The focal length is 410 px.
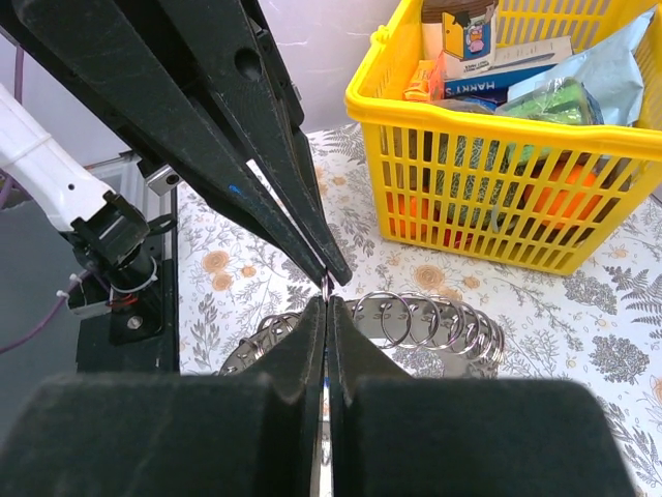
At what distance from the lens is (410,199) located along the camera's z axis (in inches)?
19.43

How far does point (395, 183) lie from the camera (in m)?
0.479

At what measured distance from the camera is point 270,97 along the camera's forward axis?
13.0 centimetres

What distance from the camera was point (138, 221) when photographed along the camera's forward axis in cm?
49.3

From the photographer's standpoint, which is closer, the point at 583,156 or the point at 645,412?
the point at 583,156

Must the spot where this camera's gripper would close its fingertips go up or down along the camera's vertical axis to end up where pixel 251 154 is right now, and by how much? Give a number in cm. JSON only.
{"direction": "up", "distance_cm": 5.1}

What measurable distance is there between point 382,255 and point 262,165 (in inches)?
17.84

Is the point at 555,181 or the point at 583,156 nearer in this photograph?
the point at 583,156

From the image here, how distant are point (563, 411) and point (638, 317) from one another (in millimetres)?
575

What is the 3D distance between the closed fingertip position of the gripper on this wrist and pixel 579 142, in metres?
0.303

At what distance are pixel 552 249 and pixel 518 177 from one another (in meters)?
0.124

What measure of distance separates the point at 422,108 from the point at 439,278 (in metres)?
0.248

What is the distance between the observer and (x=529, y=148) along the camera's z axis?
384 mm

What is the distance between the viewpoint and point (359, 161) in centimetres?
70.9

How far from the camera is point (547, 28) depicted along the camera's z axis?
2.138 ft

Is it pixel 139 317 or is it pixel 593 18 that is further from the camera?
pixel 593 18

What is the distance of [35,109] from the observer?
0.668 metres

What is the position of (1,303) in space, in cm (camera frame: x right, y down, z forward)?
(-47.8, 7.4, 58.2)

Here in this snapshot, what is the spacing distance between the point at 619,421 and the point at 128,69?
0.516 m

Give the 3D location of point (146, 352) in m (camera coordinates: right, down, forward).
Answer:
(-0.235, 0.126, 0.512)

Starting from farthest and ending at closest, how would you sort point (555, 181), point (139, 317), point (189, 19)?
1. point (139, 317)
2. point (555, 181)
3. point (189, 19)

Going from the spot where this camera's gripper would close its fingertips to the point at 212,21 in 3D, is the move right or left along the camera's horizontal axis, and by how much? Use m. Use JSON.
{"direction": "left", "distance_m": 0.033}

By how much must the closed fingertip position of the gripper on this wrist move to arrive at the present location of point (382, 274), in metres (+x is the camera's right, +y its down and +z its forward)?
(0.070, 0.011, 0.405)

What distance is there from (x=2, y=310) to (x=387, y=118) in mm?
593

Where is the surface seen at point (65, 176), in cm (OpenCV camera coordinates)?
(-28.7, -8.2, 43.4)

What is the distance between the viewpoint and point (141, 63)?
0.114m

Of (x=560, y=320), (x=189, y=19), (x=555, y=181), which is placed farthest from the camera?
(x=560, y=320)
